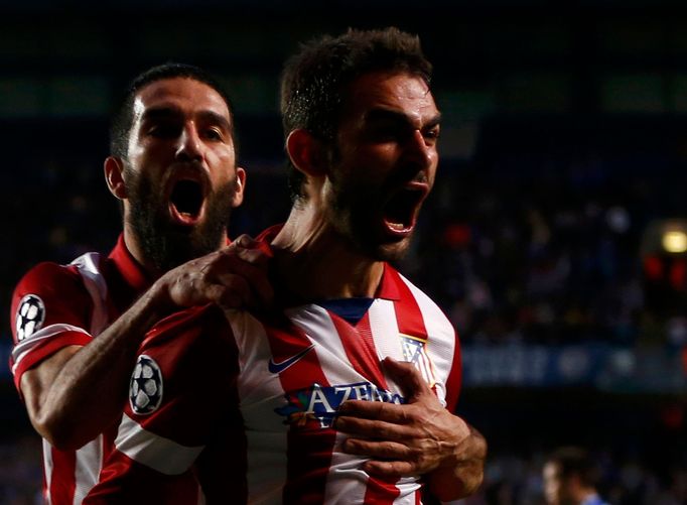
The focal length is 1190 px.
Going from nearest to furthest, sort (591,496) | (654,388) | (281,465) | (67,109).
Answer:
(281,465)
(591,496)
(654,388)
(67,109)

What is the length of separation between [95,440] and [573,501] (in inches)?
174

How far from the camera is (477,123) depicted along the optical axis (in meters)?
23.6

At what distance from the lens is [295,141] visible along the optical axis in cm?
267

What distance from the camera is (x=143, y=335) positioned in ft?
9.26

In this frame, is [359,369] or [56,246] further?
[56,246]

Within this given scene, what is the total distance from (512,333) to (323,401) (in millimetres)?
14471

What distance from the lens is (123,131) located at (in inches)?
144

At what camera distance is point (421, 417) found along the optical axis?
2.61m

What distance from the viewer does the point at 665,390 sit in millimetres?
16125

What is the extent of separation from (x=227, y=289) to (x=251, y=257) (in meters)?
0.11

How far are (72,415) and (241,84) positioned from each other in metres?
22.3

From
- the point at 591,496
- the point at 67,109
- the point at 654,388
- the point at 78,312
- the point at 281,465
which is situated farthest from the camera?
the point at 67,109

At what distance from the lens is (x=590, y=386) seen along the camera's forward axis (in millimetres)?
16766

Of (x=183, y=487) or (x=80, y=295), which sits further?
(x=80, y=295)

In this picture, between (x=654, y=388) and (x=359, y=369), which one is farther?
(x=654, y=388)

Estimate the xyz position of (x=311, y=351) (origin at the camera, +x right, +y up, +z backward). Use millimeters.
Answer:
(-68, -213, -2564)

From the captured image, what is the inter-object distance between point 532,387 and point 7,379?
781 cm

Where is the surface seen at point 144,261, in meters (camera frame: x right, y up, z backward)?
(-0.59, -0.03, -3.55)

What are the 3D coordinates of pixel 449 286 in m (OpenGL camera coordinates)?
(1.55, -0.50, -17.33)

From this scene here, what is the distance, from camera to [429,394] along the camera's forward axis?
2.68m

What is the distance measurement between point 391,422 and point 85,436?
29.7 inches

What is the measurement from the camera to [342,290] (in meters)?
2.72
